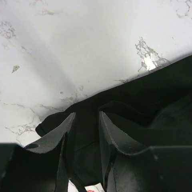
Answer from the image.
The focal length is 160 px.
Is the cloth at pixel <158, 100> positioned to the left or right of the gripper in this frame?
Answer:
For the cloth at pixel <158, 100>, it's right.
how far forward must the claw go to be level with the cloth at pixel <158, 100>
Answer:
Roughly 35 millimetres ahead of the tips.
